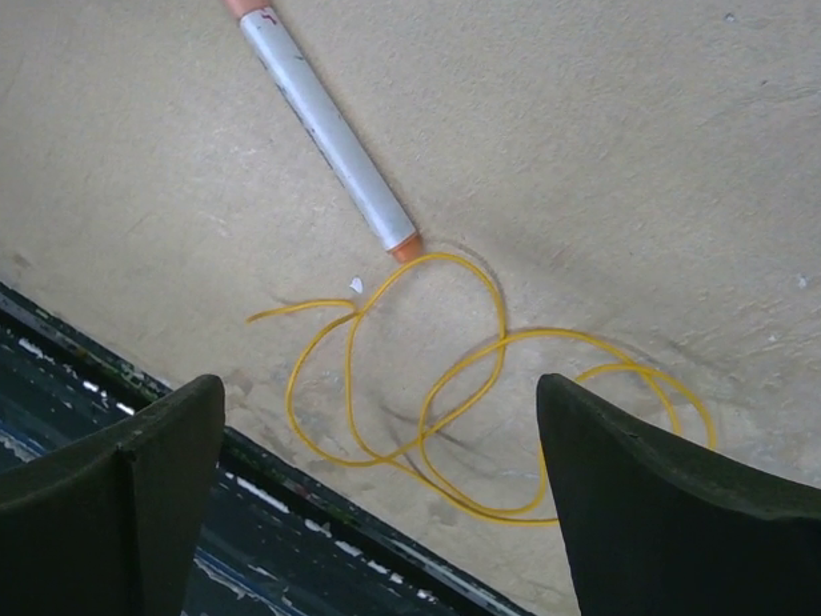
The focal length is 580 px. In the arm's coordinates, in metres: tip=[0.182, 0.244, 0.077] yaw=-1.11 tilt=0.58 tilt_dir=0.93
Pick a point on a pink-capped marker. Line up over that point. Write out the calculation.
Pink-capped marker: at (263, 28)
Where the gripper would land: (436, 298)
Error right in the picture ≈ -0.055 m
Error up in the picture ≈ 0.089 m
Picture right, in the arm's axes = (cos(yaw), sin(yaw)) = (cos(-1.11), sin(-1.11)) = (0.445, -0.896)
Picture up, in the arm's axes = (-sin(yaw), cos(yaw)) = (0.896, 0.445)
Move = error right × picture right + error up × picture up = -0.055 × (0.445, -0.896) + 0.089 × (0.896, 0.445) = (0.055, 0.089) m
Goal = tip + move = (0.182, 0.244) + (0.055, 0.089) = (0.237, 0.333) m
Distance to move = √(0.055² + 0.089²) = 0.105 m
Already lined up (within 0.02 m)? 0.105 ≥ 0.02, so no
